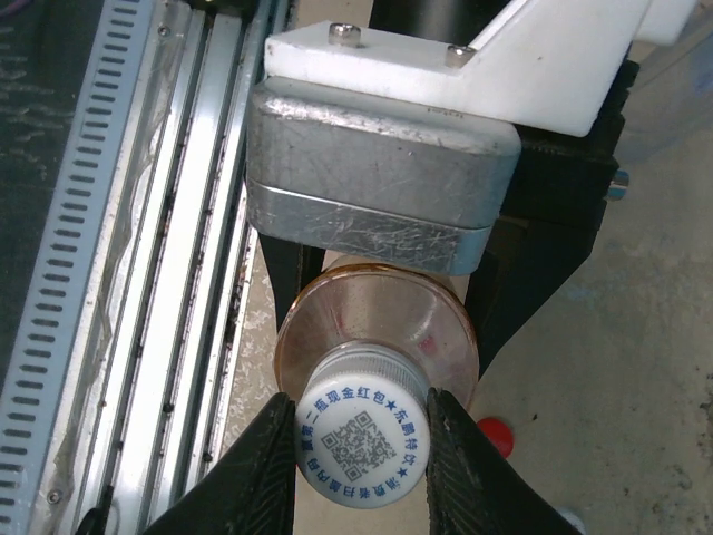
camera-to-pixel (435, 515) distance: 81 mm.
depth at the slotted metal rail near (67, 279): 318 mm.
estimated 3D distance, pixel (435, 515) to the slotted metal rail near (67, 279): 330 mm.
pixel (218, 301) depth (from camera): 330 mm.
pixel (299, 455) vs pixel (380, 138) depth delta: 28 mm.
nearer of pixel (429, 467) and pixel (401, 201): Pixel (401, 201).
pixel (474, 55) camera distance: 66 mm.
